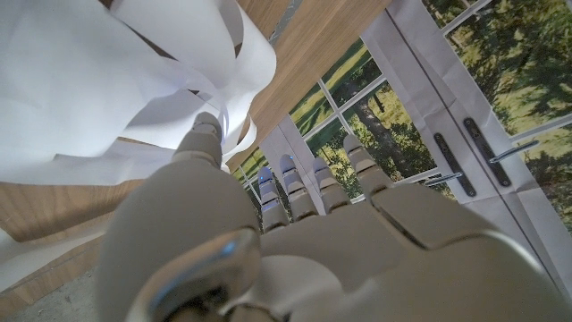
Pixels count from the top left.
I'm wondering how far the paper at <107, 80> is from the surface at <116, 118>. (in metres)
Answer: about 0.022 m
Can you tell if the paper at <107, 80> is more than 0.3 m away from the camera? True or false?
Answer: false
Which is closer: the surface at <259, 156>, the surface at <206, 42>?
Answer: the surface at <206, 42>
How far off is the surface at <179, 45> from whoever took this picture in metres?
Answer: about 0.115 m
Give me the direct distance from the surface at <423, 73> to the surface at <179, 45>. (in metres)
Answer: about 0.419 m
Who's closer to the camera, the surface at <423, 73> or the surface at <380, 113>?
Answer: the surface at <423, 73>
